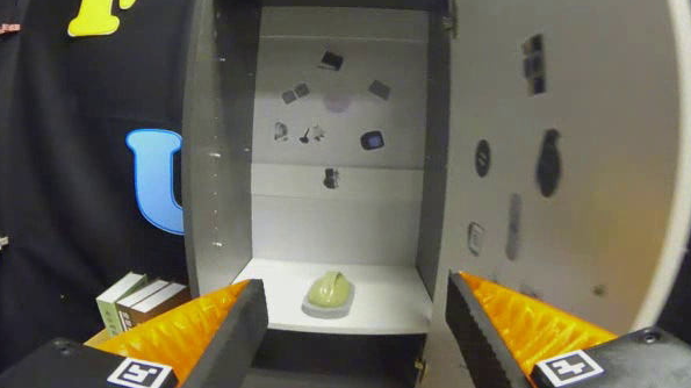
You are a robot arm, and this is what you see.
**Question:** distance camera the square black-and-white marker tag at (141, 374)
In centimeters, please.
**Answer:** Roughly 7.9 cm

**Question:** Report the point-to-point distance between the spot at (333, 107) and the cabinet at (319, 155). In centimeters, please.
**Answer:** Roughly 11.2 cm

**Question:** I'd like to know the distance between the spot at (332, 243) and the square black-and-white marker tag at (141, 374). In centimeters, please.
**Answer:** Roughly 70.8 cm

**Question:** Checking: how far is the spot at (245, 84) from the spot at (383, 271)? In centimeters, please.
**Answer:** Roughly 48.7 cm

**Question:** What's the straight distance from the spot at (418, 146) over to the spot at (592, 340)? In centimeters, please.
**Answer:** Roughly 67.8 cm

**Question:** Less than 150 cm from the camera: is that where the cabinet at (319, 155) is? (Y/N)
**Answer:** Y

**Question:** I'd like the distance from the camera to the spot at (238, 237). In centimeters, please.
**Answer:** Roughly 67.5 cm

